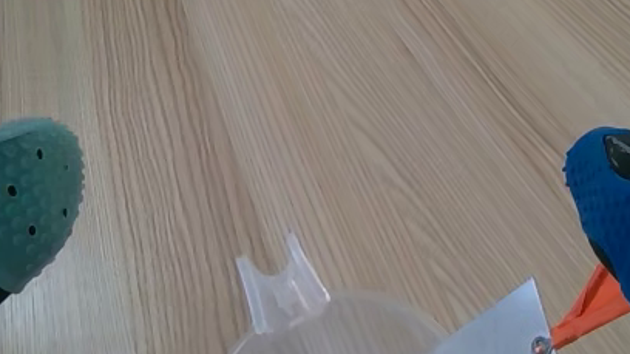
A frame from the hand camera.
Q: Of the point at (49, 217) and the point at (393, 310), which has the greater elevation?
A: the point at (49, 217)
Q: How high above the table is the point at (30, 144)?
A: approx. 23.3cm
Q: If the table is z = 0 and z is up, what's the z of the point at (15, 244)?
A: approx. 22.5cm
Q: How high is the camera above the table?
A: approx. 30.2cm
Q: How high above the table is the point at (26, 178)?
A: approx. 23.0cm
